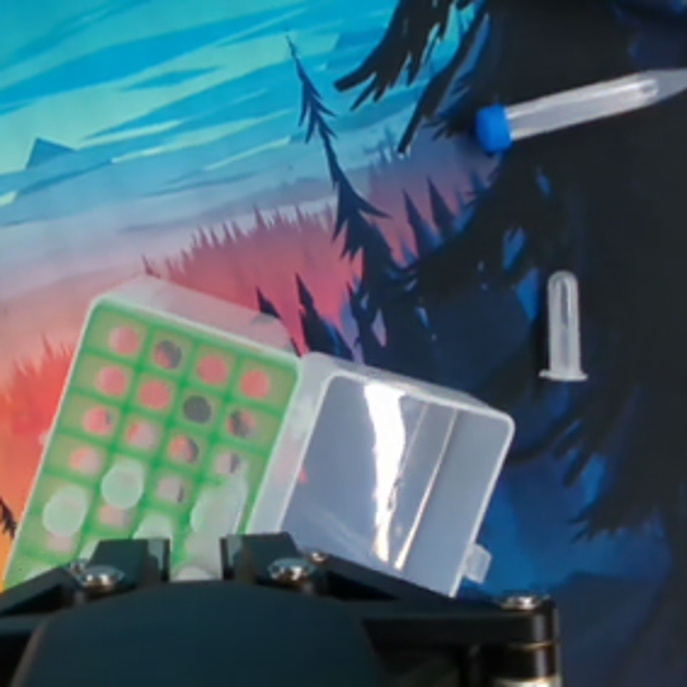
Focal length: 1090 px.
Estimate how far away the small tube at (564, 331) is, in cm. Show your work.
Actual size ≈ 5.3 cm
Opposite edges: (564, 273), (564, 379)
Size in pixels = 379 − 273 = 106 px
Depth = focal length × actual size / size in pixels = 1090 × 5.3 / 106 = 54.5 cm
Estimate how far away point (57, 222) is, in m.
0.554
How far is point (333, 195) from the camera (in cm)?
54.5
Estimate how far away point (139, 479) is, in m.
0.416
